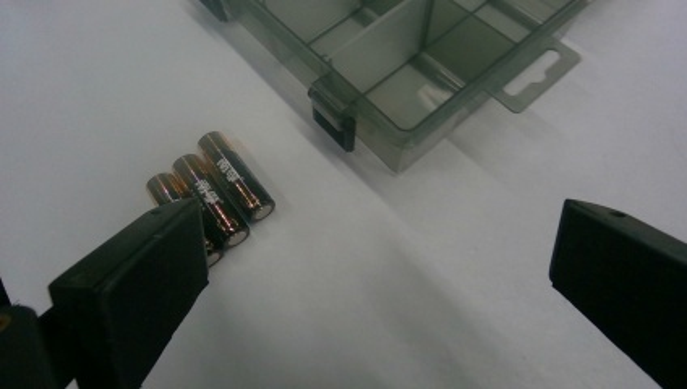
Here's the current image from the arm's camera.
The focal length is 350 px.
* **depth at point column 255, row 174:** 176 millimeters
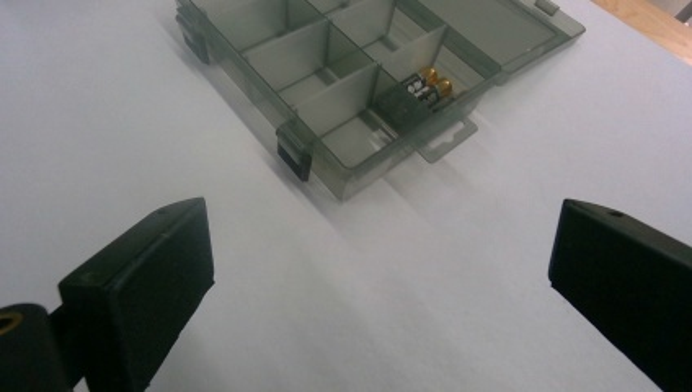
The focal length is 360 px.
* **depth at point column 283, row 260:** 196 millimeters
